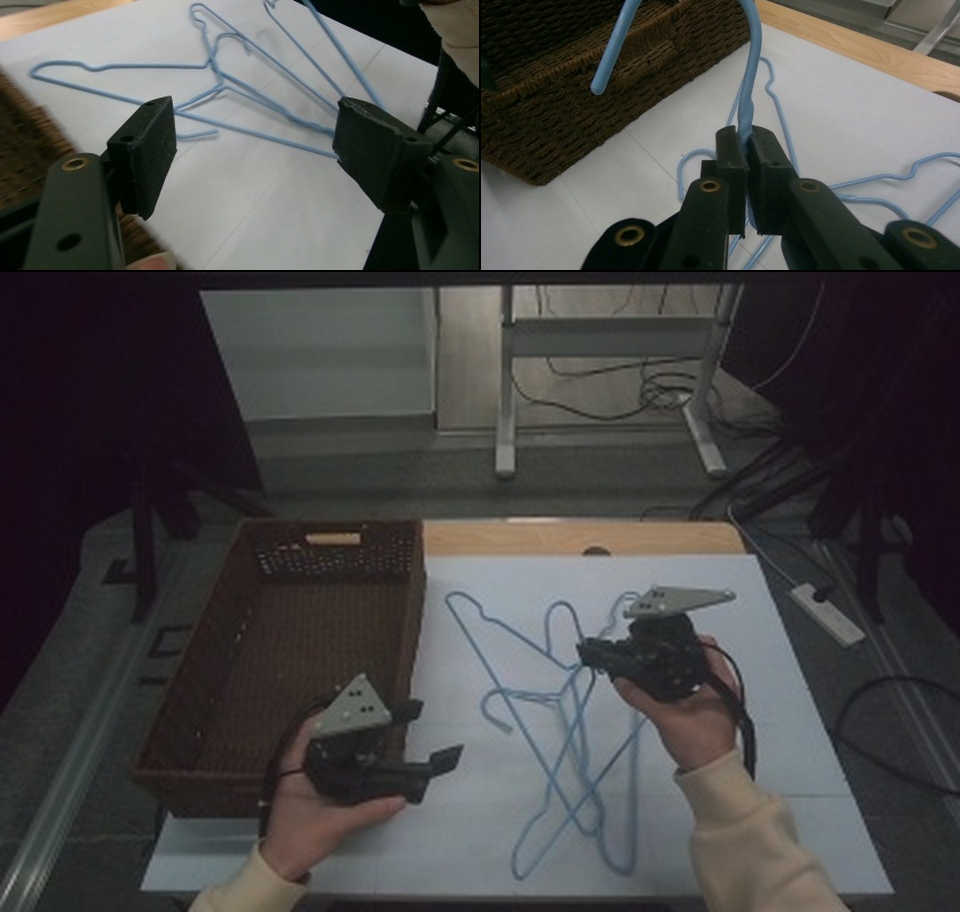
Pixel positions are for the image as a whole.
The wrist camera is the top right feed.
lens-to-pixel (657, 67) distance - 0.304 metres
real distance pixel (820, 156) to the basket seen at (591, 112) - 0.262 metres
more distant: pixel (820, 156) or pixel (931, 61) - Pixel (931, 61)
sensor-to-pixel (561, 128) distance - 0.265 metres
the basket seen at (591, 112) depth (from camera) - 0.282 metres
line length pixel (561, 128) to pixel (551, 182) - 0.071 metres
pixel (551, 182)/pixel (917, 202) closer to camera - Pixel (917, 202)
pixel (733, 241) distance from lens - 0.230 metres
